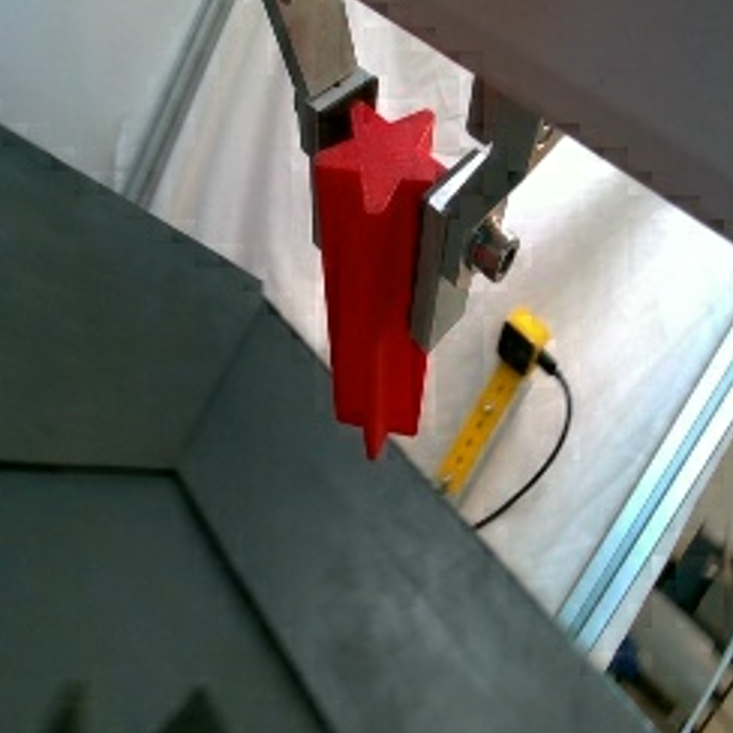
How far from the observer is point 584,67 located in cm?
6.7

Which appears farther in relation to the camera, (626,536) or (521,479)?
(521,479)

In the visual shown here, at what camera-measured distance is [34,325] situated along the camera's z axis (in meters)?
0.38

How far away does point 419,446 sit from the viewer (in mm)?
613

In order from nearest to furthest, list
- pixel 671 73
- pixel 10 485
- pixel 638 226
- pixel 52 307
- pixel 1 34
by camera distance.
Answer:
1. pixel 671 73
2. pixel 10 485
3. pixel 52 307
4. pixel 638 226
5. pixel 1 34

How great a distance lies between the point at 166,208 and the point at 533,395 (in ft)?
2.37

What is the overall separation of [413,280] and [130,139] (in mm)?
1000

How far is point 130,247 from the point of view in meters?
0.47

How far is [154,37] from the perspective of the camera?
0.90 m

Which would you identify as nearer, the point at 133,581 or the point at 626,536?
the point at 133,581

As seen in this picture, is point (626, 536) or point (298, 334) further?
point (298, 334)

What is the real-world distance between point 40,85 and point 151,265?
537 millimetres

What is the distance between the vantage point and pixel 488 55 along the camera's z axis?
76 mm

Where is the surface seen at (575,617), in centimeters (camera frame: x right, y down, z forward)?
(21.8, 19.7, 49.3)

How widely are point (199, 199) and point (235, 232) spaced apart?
0.377ft

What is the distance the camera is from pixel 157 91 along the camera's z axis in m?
0.93

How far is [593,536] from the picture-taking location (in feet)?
1.72

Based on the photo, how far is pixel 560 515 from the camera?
543 millimetres

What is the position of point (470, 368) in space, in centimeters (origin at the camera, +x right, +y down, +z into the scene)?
(13.4, 0.1, 61.2)

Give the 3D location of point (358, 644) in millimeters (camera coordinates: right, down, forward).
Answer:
(-7, 186, 418)

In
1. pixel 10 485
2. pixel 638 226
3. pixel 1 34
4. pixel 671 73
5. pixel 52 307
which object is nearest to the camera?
pixel 671 73

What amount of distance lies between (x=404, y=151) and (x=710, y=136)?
0.07 m

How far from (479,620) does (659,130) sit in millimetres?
430
